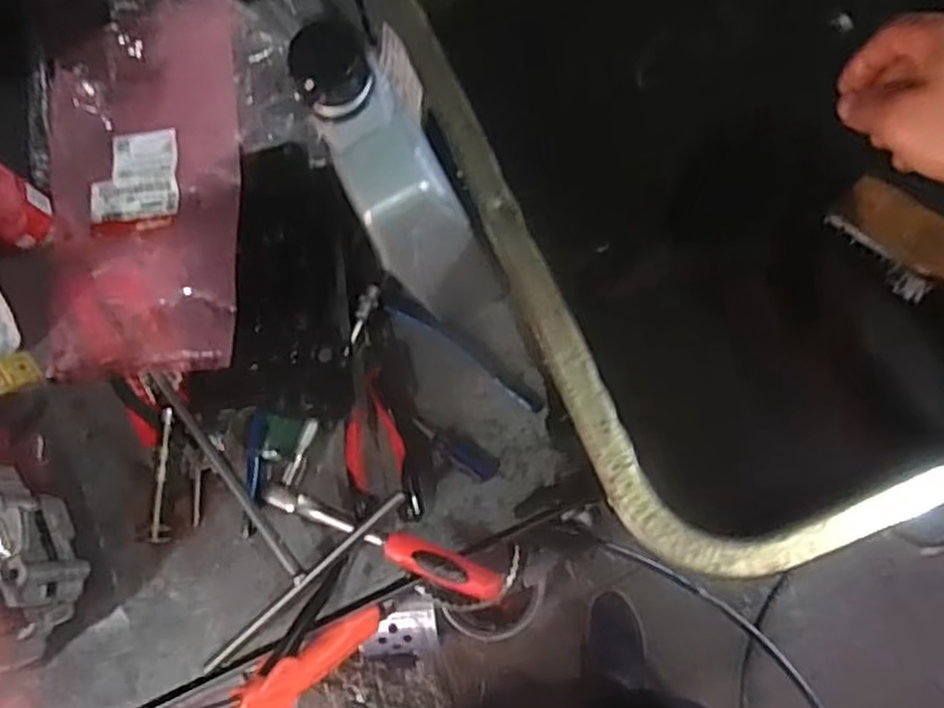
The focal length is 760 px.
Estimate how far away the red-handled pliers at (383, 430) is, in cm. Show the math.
Opposite edges: (365, 321), (385, 498)
Real span across the line of sight ≈ 13.5 cm
Span in the image = √((385 − 365)² + (498 − 321)²) = 178 px
Depth = focal length × real span / span in the image = 760 × 13.5 / 178 = 57.6 cm
